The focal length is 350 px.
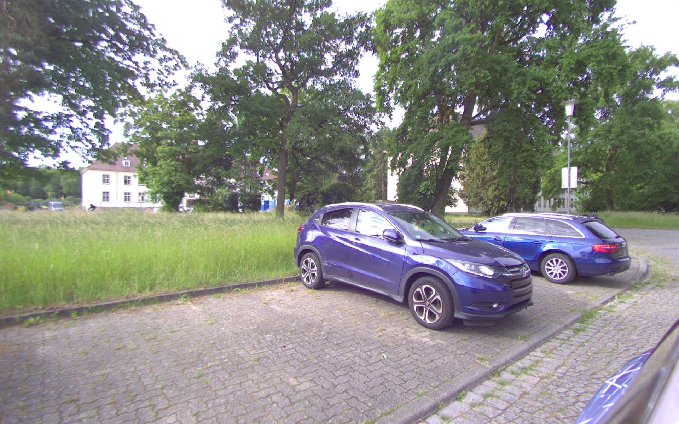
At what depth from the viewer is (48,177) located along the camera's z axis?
2069cm

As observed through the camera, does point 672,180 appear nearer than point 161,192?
No

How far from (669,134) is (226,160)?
55.3 metres

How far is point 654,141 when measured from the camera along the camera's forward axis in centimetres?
4332

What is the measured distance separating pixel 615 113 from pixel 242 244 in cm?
6681

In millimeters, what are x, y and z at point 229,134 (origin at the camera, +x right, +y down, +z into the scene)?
(-6827, -4551, 22720)

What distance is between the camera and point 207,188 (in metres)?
46.5

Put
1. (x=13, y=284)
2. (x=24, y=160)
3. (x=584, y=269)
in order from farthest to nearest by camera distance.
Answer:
(x=24, y=160), (x=584, y=269), (x=13, y=284)

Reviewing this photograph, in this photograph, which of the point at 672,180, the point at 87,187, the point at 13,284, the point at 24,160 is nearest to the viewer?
the point at 13,284

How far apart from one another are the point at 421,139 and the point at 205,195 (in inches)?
1108

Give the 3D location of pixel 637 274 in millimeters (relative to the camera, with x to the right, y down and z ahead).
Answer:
(7202, 1527, 8368)

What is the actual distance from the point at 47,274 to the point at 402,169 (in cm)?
3020

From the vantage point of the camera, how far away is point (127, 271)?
6.03 m

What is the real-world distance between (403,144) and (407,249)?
86.6 ft

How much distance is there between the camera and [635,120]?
4734 cm

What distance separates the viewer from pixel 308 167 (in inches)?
1166

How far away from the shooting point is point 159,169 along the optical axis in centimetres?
4296

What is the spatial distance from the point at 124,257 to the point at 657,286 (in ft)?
35.1

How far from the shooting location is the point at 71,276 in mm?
5183

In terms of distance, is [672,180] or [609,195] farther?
[672,180]

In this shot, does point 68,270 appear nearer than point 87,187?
Yes

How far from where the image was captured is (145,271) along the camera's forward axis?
6.08 m

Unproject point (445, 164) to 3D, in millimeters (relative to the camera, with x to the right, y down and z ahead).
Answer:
(7417, -2829, 23594)
